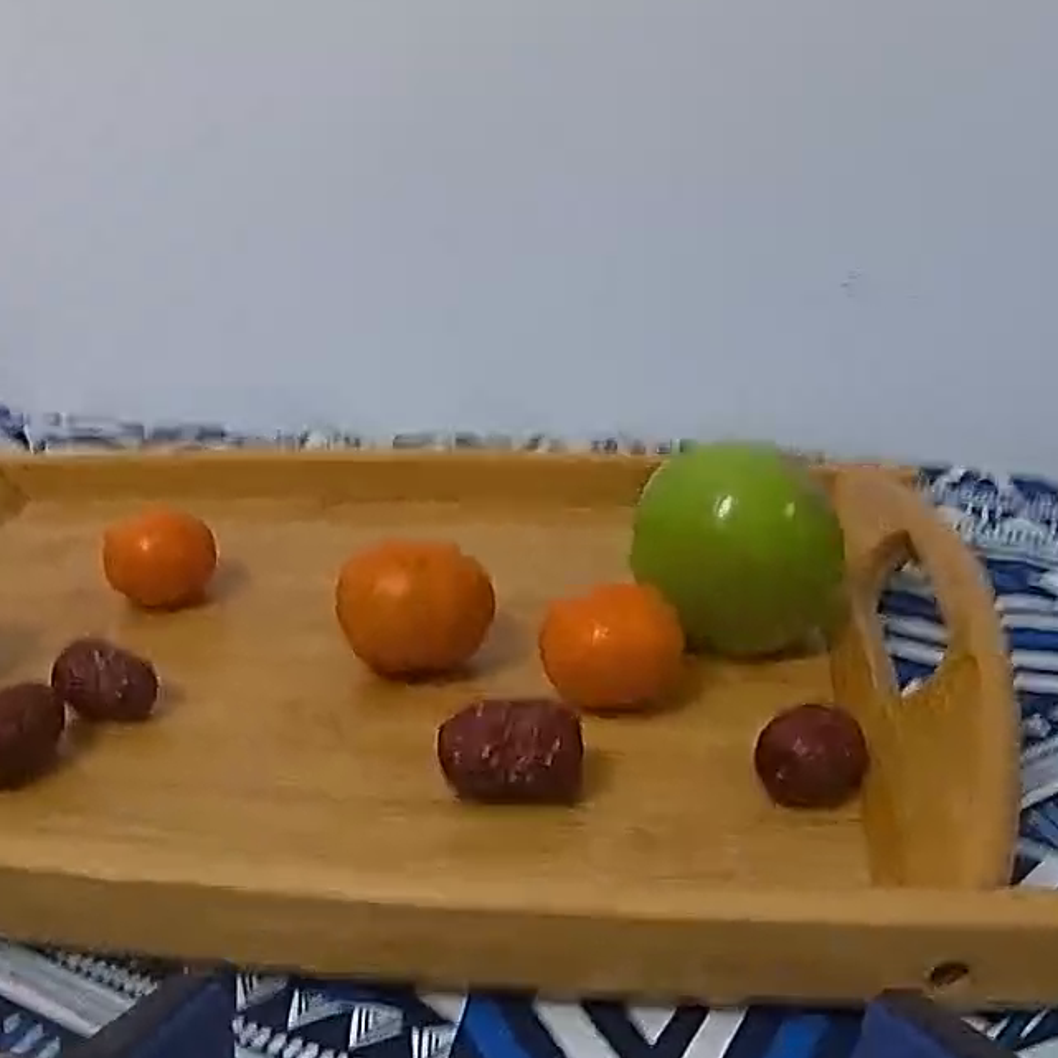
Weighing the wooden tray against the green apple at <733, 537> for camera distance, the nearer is the wooden tray.
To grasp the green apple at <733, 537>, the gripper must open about 5.5 cm.
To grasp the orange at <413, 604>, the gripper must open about 4.0 cm.
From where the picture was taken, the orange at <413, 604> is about 30.3 cm away.
